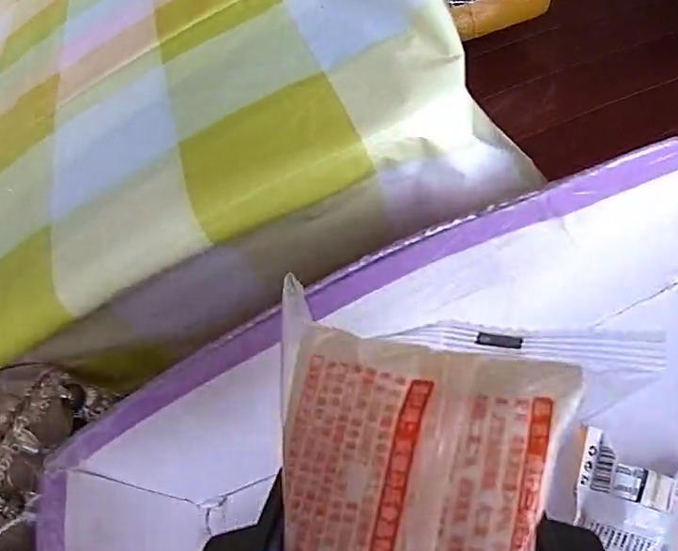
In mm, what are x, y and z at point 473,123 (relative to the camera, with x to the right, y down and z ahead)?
(42, -50, 179)

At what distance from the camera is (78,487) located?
0.611 ft

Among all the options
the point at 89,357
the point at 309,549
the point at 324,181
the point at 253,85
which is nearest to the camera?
the point at 309,549

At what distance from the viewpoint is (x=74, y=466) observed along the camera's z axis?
0.605 feet

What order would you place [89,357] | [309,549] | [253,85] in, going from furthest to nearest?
[89,357] → [253,85] → [309,549]

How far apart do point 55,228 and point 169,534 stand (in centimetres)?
13.8

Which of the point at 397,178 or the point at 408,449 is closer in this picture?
the point at 408,449

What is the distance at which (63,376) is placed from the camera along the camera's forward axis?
236mm

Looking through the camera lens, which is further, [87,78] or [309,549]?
[87,78]

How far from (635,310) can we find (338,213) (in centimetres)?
16.0

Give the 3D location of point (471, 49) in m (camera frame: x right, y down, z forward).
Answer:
(0.246, -0.446, 1.047)

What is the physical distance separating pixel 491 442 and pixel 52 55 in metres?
0.30

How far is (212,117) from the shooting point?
7.79 inches

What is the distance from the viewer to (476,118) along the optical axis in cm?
18.2

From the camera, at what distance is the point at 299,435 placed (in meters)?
0.11

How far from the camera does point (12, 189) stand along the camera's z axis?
0.732 feet

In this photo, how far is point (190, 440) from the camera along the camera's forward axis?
21.0 cm

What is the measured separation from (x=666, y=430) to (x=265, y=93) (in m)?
0.22

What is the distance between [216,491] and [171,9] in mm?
233

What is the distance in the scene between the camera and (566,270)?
20.8cm

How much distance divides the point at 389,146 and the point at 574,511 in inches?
6.33

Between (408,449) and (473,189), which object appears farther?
(473,189)

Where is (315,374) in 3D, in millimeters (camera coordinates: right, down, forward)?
(-5, 19, 113)
